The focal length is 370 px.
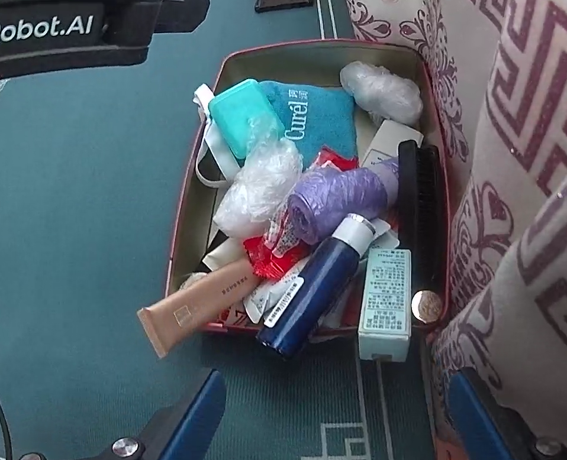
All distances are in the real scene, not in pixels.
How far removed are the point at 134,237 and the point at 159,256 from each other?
0.038 m

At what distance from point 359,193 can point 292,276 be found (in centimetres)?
6.5

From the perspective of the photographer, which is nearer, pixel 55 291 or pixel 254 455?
pixel 254 455

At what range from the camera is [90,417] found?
25.5 cm

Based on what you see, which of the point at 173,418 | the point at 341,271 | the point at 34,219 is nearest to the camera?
the point at 173,418

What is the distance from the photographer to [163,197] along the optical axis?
1.097ft

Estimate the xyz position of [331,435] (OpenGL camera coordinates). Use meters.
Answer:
(0.030, -0.139, -0.218)

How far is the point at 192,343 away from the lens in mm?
268

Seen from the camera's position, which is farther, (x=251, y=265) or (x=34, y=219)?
(x=34, y=219)

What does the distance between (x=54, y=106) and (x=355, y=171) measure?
1.591ft

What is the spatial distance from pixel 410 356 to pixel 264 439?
0.119 metres

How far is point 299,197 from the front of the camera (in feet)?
0.697

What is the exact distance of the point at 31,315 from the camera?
315 mm

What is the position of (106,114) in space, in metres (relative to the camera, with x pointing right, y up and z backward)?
(-0.227, 0.150, -0.407)

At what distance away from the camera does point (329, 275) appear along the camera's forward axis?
0.194 meters

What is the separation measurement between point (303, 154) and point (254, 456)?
0.728ft

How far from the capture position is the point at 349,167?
256 mm

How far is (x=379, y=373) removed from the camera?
0.763 feet

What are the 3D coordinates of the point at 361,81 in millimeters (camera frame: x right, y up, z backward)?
(60, 125, -280)

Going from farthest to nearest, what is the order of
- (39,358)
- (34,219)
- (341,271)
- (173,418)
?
(34,219) → (39,358) → (341,271) → (173,418)

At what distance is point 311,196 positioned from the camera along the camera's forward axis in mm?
210

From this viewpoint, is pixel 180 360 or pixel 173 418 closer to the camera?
pixel 173 418

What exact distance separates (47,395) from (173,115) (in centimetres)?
31.7
